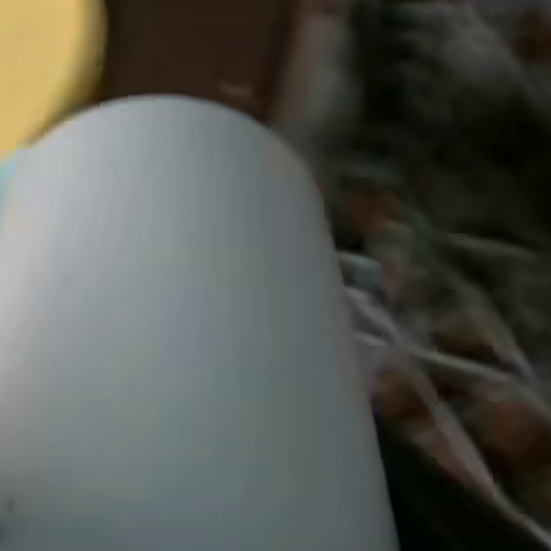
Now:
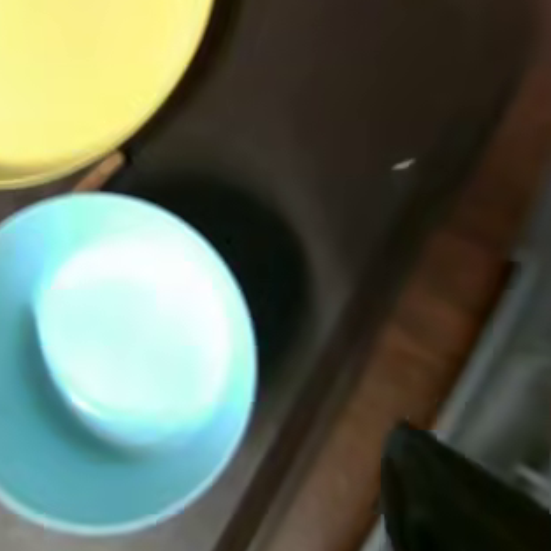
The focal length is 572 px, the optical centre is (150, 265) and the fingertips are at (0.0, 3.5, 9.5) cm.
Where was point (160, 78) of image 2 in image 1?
[65, 65]
